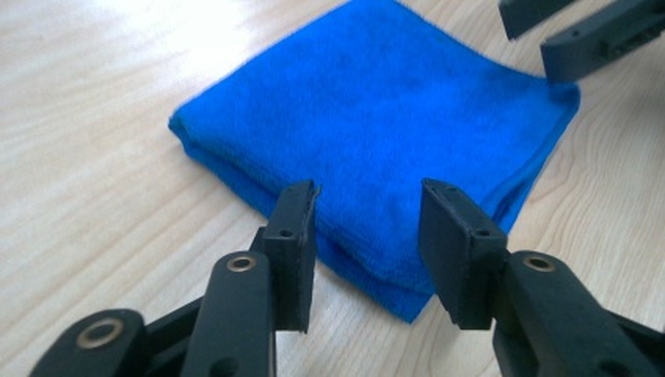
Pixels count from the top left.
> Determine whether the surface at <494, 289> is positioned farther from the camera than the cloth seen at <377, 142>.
no
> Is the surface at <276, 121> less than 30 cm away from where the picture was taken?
yes
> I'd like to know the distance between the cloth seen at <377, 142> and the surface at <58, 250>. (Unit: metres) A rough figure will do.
~0.14 m
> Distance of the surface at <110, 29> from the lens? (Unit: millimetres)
~215 mm
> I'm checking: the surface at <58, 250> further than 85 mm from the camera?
yes
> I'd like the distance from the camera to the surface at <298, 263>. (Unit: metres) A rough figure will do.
~0.07 m
